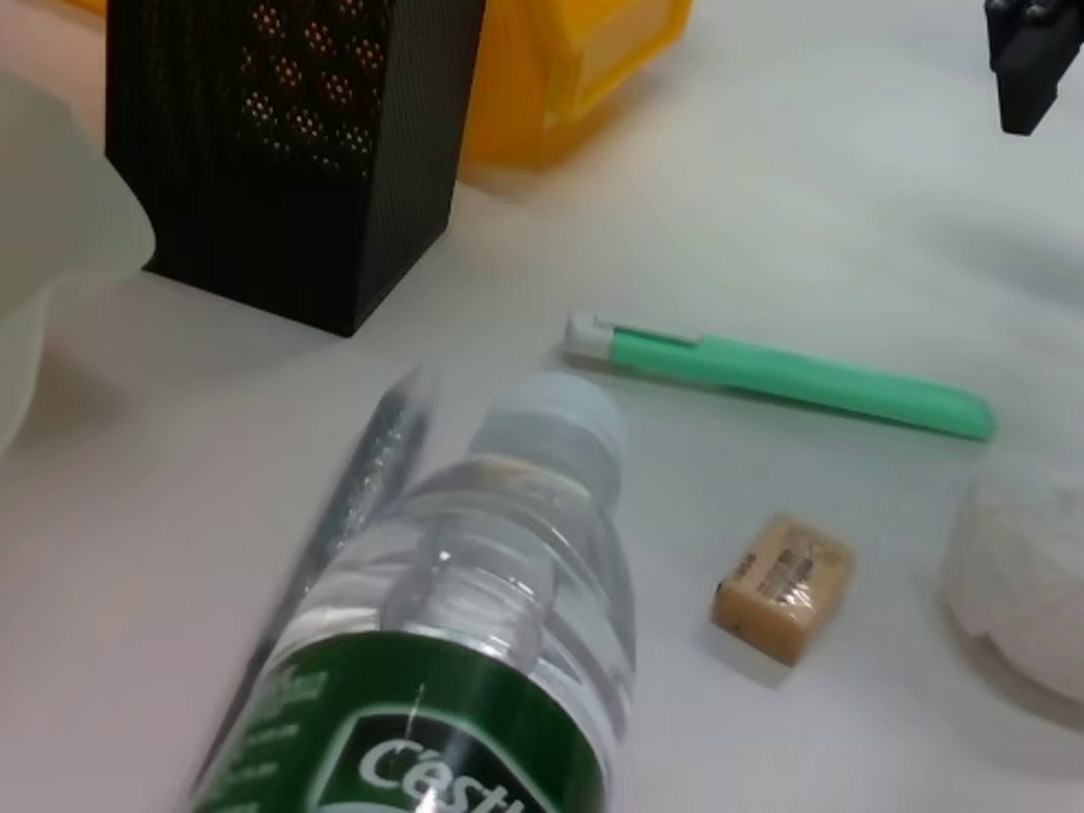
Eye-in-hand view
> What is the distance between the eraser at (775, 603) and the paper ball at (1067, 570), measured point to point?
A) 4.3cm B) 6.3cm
B
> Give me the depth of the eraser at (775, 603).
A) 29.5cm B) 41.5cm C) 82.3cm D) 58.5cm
A
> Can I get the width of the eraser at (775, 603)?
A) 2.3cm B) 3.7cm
A
